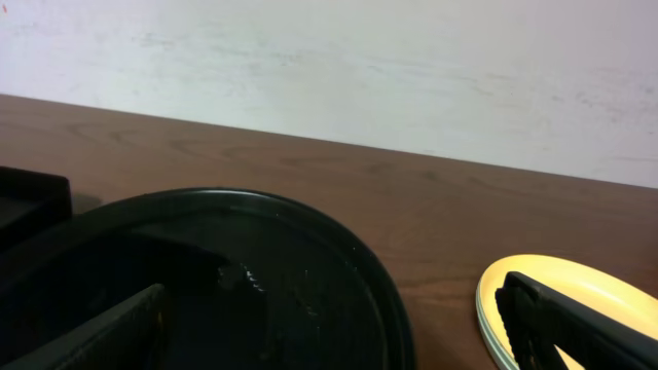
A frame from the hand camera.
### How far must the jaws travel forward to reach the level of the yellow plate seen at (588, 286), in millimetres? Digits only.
185

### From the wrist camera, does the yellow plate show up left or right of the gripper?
right

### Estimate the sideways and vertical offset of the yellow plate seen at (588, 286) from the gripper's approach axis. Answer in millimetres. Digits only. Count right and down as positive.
258, 156

